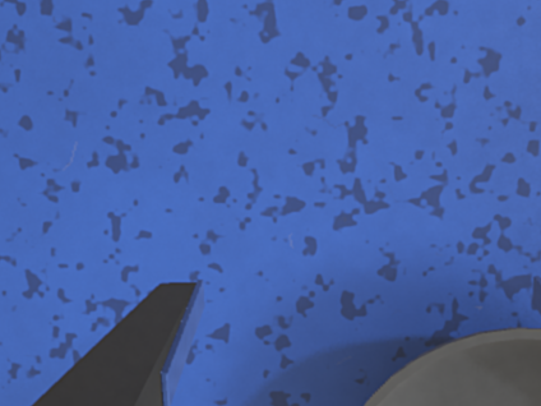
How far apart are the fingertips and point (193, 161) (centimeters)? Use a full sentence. From the end effector fingertips to point (193, 161) it is 9.1 cm.
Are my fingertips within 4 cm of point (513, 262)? No
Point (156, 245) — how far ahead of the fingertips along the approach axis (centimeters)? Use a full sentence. To be level with point (156, 245), the gripper must still advance 7.6 cm.
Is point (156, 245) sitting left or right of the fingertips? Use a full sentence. In the photo, point (156, 245) is found to the left of the gripper.
